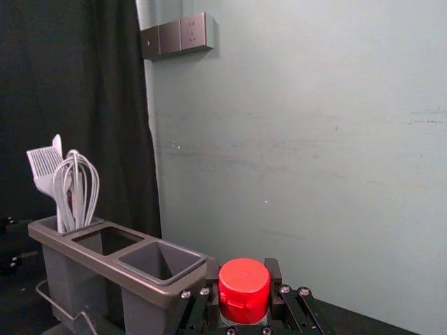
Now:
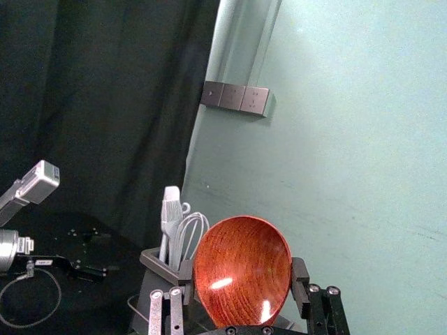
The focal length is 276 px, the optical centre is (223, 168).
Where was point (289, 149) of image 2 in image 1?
[247, 75]
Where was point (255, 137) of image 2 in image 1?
[209, 75]
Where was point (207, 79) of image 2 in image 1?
[141, 28]
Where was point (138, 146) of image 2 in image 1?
[87, 124]
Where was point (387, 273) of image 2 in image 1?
[391, 179]
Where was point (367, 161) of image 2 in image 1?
[334, 56]
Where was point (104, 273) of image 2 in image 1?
[13, 262]
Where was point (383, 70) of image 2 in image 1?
out of view
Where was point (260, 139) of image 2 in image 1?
[215, 76]
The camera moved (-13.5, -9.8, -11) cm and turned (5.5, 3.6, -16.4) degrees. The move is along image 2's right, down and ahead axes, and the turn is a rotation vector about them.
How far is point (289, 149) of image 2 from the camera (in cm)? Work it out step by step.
Match in image 1: (247, 75)
Lens distortion: small
Without the rotation = (247, 75) rotated by (-5.5, -3.6, 16.4) degrees = (250, 111)
Disparity in x = 250 − 289 = -39 px
Pixels from centre = 250 − 223 = 27 px
Depth = (focal length × move right − pixels from centre × move ahead) ÷ disparity = (276 × (-13.5) − 27 × (-11)) ÷ (-39) = (-3726 − (-297)) ÷ (-39) = -3429 ÷ (-39) = 87.9 cm
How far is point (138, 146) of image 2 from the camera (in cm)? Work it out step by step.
Match in image 1: (87, 124)
Lens distortion: small
Without the rotation = (87, 124) rotated by (-5.5, -3.6, 16.4) degrees = (82, 110)
Disparity in x = 82 − 138 = -56 px
Pixels from centre = 82 − 223 = -141 px
Depth = (focal length × move right − pixels from centre × move ahead) ÷ disparity = (276 × (-13.5) − (-141) × (-11)) ÷ (-56) = (-3726 − 1551) ÷ (-56) = -5277 ÷ (-56) = 94.2 cm
